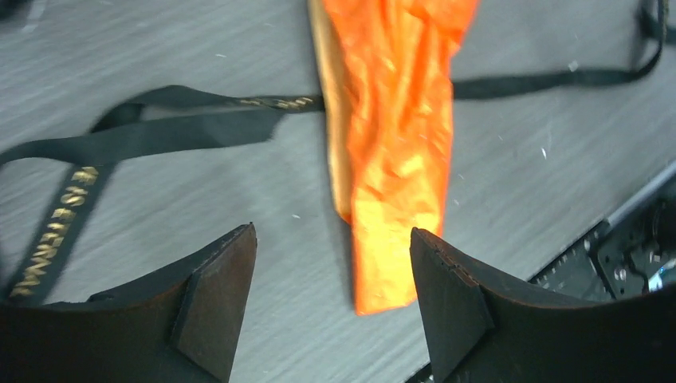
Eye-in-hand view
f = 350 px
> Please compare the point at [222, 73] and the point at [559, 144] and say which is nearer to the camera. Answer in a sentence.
The closer one is the point at [222, 73].
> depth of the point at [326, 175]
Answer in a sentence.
I'd estimate 11 inches.
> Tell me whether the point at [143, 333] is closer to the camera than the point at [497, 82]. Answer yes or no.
Yes.
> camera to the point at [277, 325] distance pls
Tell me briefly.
10 inches.
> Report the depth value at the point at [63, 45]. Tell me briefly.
Maybe 9 inches.
